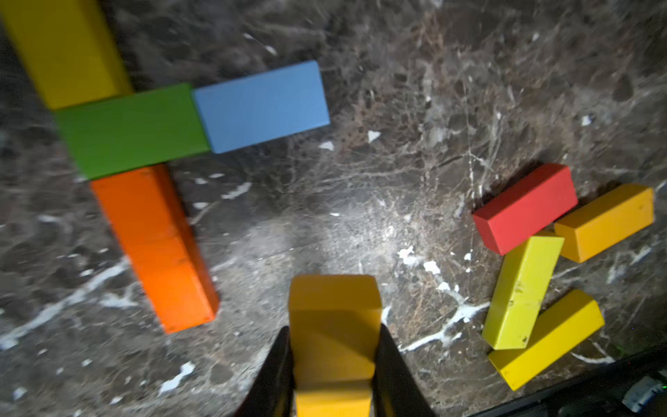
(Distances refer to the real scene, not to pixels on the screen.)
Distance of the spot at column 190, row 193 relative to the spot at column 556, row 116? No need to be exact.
They're about 23 centimetres apart.
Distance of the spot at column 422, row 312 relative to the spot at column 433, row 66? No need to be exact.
They're about 16 centimetres apart.
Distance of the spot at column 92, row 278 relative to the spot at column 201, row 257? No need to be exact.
They're about 6 centimetres apart.
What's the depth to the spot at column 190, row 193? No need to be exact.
Around 13 centimetres.
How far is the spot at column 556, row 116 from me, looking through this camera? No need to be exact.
I'd say 15 centimetres.
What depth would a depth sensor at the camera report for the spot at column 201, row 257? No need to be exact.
Its depth is about 14 centimetres.
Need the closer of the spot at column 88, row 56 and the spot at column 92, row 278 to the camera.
The spot at column 88, row 56.
